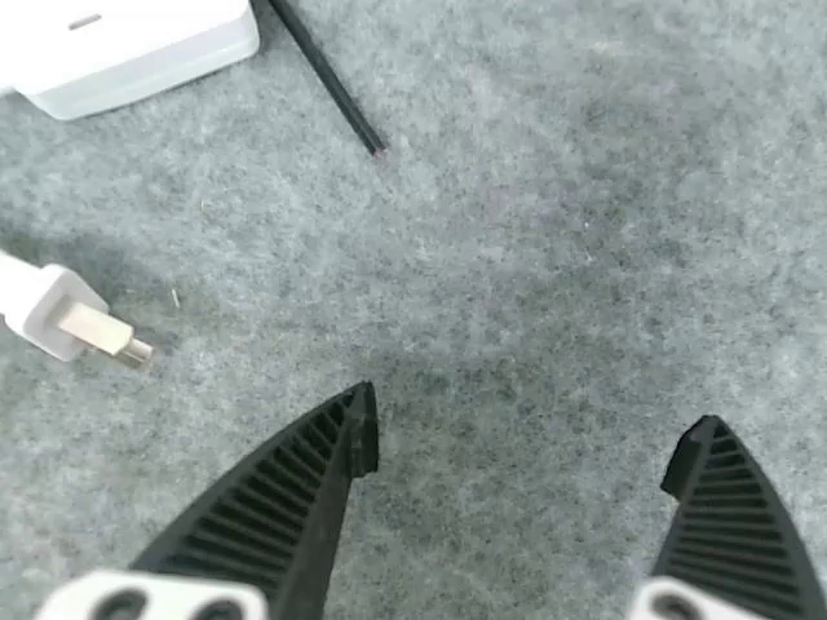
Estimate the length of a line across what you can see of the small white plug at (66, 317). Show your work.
Real span ~ 1.5 cm
Endpoints: (46, 350), (87, 285)
Apparent span = sqrt((87 - 46)**2 + (350 - 285)**2) = 77 px
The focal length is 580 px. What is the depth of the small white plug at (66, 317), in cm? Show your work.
Depth = focal length * real span / apparent span = 580 * 1.5 / 77 = 11.3 cm
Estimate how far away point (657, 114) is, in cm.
15.2
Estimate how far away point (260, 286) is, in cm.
13.5
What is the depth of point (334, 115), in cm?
14.0
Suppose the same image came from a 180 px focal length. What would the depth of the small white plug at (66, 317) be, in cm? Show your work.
Depth = focal length * real span / apparent span = 180 * 1.5 / 77 = 3.5 cm
